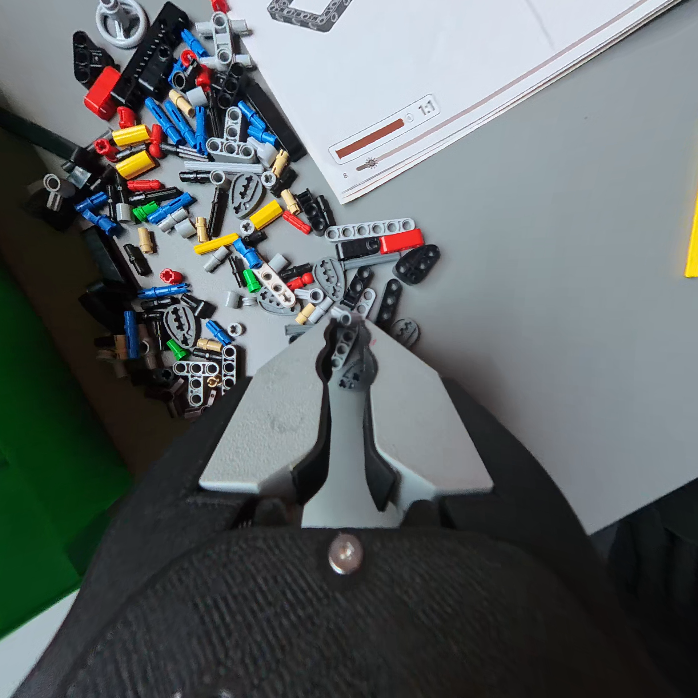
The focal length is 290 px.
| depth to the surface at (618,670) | 1.6 inches |
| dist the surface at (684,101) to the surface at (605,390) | 6.4 inches |
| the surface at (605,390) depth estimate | 6.6 inches |
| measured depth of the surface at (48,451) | 4.8 inches |
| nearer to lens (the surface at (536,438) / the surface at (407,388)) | The surface at (407,388) |
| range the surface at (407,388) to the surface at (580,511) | 6.5 inches |
